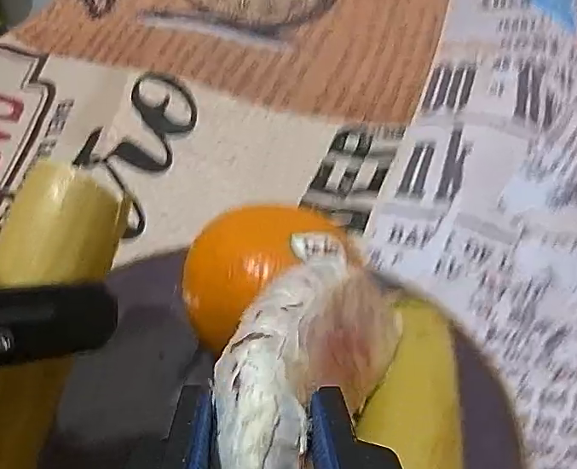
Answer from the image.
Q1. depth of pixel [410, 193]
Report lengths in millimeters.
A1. Roughly 261mm

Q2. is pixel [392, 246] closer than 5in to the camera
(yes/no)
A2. No

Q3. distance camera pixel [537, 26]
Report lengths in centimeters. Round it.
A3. Roughly 34cm

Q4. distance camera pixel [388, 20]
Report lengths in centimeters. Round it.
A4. Roughly 38cm

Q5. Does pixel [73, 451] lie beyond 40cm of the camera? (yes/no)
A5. No

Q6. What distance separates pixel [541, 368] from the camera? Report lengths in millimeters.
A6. Roughly 191mm

